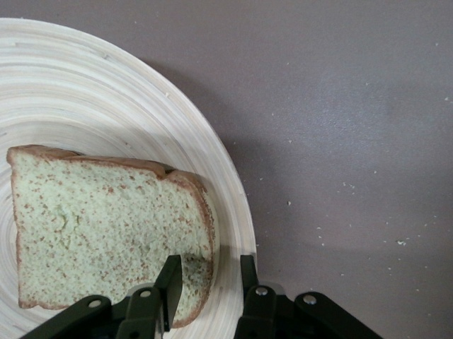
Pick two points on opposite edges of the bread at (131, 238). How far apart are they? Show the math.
Real size ≈ 13.4 cm
Opposite edges: (15, 224), (218, 250)
Size in pixels = sqrt((218 - 15)^2 + (250 - 224)^2) = 205 px
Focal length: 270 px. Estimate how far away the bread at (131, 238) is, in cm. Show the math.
Depth = focal length * real size / size in pixels = 270 * 13.4 / 205 = 17.6 cm
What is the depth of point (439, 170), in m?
0.183
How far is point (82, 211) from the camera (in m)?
0.170
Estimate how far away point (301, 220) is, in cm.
19.6
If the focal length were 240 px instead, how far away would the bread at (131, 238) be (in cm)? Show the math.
Depth = focal length * real size / size in pixels = 240 * 13.4 / 205 = 15.7 cm
